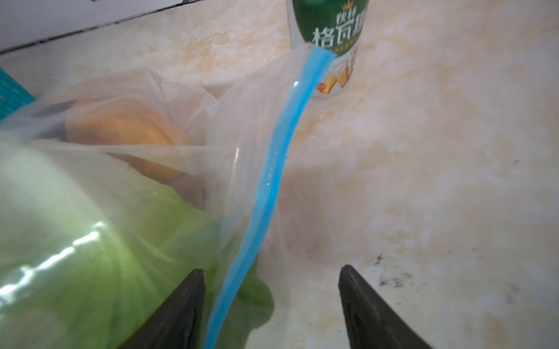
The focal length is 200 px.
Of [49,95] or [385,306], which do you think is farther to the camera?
[49,95]

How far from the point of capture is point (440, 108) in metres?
0.195

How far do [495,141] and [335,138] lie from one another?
0.453ft

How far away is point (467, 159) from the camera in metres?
0.176

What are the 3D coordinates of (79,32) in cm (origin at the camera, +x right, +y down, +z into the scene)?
(-41.1, -26.7, 41.8)

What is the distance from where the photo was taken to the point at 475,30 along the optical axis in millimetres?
217

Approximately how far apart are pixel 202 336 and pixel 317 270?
9.8cm

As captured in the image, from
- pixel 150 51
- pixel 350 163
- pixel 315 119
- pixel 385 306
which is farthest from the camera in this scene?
pixel 150 51

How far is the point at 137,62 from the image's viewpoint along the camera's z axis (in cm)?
31.5

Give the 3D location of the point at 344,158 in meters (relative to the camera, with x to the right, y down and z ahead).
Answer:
(0.074, -0.007, 0.198)

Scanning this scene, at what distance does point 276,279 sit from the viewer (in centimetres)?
17.3

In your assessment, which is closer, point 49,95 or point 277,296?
point 277,296

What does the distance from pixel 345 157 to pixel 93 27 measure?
0.560m

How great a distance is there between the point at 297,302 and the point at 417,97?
22.2 cm

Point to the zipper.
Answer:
(272,169)

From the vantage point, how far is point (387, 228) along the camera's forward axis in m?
0.170

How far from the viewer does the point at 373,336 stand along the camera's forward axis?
67mm

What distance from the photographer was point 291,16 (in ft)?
0.507
